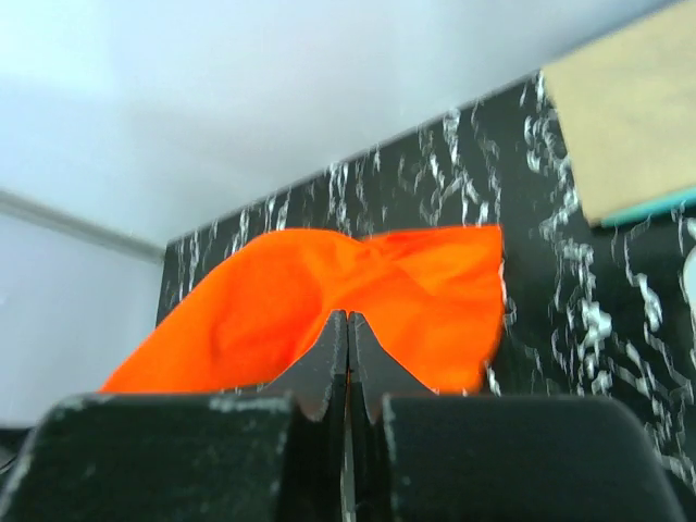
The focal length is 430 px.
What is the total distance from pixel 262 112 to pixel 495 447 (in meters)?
0.667

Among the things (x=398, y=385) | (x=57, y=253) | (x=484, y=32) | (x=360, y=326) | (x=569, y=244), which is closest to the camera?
(x=398, y=385)

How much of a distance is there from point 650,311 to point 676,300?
2.5 cm

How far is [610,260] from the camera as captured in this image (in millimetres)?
463

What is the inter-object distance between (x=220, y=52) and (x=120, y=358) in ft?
2.229

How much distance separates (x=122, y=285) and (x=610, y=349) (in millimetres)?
933

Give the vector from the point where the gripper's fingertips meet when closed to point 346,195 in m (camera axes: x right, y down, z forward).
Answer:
(-0.008, -0.139, 0.575)

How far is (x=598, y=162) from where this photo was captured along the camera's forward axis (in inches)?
18.36

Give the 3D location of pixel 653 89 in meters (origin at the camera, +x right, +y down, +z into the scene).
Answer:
(0.323, -0.189, 0.452)

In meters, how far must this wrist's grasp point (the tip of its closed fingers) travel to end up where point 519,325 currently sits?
0.403

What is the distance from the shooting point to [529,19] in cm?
51.0

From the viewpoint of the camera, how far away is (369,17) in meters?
0.500

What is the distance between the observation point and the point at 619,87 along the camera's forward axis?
47.1 centimetres

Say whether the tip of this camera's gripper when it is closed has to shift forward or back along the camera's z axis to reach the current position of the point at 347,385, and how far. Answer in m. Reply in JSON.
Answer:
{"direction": "back", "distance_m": 0.062}

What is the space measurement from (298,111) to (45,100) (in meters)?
0.352

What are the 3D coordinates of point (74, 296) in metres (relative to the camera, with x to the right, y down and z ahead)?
(-0.566, 0.062, 0.859)

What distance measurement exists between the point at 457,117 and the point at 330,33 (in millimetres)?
232

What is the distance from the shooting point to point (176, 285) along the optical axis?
93.8cm

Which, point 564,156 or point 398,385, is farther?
point 564,156

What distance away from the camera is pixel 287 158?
2.430ft

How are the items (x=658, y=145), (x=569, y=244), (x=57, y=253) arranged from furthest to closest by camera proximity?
(x=57, y=253) > (x=569, y=244) > (x=658, y=145)

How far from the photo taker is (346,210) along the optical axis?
2.339 feet

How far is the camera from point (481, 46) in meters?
0.543

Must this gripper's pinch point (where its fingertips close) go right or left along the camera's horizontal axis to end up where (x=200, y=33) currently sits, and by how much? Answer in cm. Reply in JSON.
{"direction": "left", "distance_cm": 18.1}

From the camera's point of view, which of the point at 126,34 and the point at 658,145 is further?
the point at 126,34

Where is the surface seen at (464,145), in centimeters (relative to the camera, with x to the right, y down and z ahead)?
(16.4, -17.5, 61.7)

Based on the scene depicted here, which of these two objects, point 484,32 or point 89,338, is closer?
point 484,32
